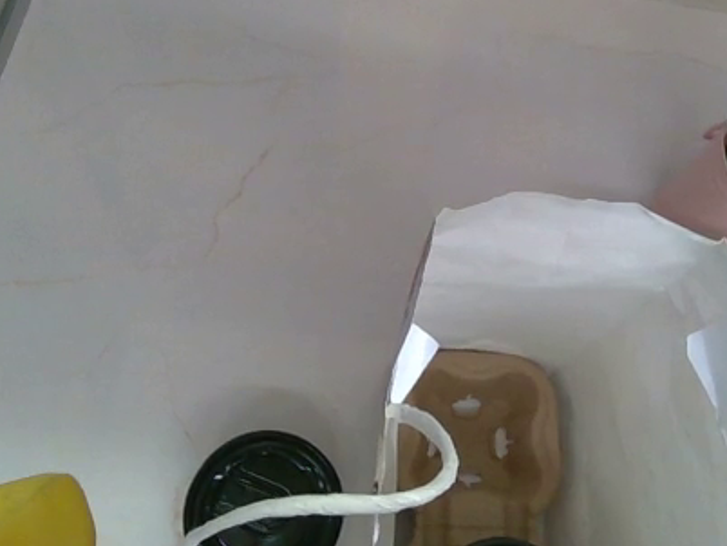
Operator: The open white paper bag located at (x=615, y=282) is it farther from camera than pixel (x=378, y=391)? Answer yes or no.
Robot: No
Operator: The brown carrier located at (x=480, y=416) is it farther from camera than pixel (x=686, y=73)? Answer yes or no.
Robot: No
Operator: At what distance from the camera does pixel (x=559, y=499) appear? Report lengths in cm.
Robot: 43.3 cm
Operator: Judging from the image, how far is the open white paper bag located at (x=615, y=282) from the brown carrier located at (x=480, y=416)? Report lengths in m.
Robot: 0.212 m
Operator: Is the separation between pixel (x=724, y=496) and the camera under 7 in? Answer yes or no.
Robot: No
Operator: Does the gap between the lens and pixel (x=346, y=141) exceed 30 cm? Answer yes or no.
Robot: Yes
